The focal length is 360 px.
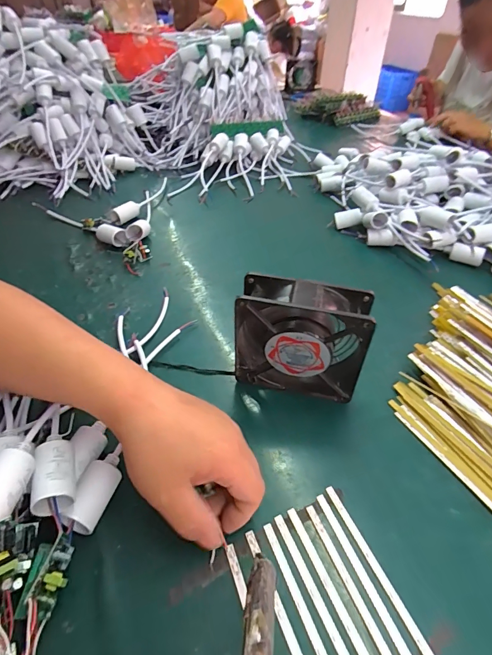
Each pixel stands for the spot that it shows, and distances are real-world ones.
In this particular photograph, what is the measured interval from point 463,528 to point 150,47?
1447 millimetres

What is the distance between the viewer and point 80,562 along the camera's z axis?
0.926 feet

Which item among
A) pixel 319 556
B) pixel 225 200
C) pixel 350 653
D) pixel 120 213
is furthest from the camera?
pixel 225 200

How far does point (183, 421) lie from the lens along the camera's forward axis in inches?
10.36

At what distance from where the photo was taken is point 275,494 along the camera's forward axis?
12.30 inches

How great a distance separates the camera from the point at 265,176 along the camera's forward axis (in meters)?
0.766

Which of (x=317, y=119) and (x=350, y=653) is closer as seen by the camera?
(x=350, y=653)

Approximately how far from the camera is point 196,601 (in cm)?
26.8

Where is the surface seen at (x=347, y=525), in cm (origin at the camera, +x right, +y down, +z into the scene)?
(8.0, 15.2, 29.9)

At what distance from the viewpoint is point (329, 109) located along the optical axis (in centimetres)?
105.0

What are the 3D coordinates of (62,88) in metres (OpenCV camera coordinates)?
(-0.386, -0.504, 0.721)

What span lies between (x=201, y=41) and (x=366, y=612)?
3.302ft

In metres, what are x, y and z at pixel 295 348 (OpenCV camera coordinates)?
(0.046, 0.017, 0.333)

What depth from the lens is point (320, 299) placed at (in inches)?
12.06

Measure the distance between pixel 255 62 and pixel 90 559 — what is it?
0.981 metres

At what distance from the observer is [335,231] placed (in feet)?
2.015

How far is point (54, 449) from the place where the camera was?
28.3cm

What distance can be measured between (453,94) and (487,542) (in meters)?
1.281

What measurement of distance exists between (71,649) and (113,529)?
64 millimetres

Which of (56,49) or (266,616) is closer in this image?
(266,616)

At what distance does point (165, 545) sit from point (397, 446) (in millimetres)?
212

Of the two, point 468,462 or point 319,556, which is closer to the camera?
point 319,556

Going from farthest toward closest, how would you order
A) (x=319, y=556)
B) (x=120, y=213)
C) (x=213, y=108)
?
(x=213, y=108) → (x=120, y=213) → (x=319, y=556)
